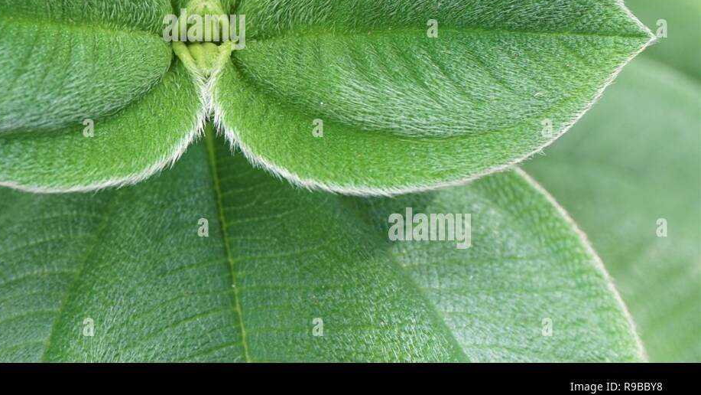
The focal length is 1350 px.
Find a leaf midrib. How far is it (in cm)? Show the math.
Location: (441, 29)
Opposite edges: (250, 37), (647, 37)
Apparent span = 647 - 250 = 397 px
Physical span ≈ 5.1 cm
Depth = focal length * physical span / apparent span = 1350 * 5.1 / 397 = 17.3 cm
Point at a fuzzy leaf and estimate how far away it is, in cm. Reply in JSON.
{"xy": [254, 275], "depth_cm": 18.2}
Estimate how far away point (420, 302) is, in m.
0.181
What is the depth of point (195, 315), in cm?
18.0
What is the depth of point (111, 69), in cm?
16.8
